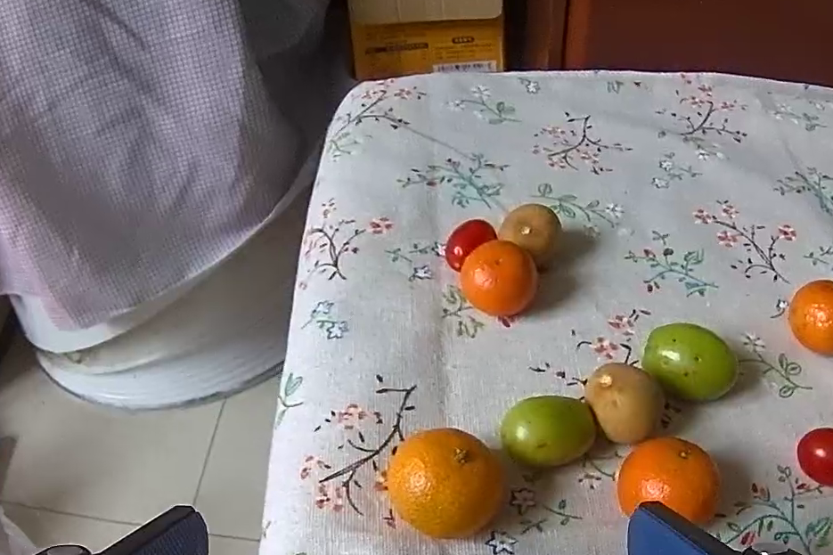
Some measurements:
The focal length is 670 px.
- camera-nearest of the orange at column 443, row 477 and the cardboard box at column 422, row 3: orange
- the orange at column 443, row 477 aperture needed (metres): 0.036
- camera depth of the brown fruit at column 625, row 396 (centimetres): 21.0
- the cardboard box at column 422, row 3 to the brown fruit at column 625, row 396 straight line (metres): 0.397
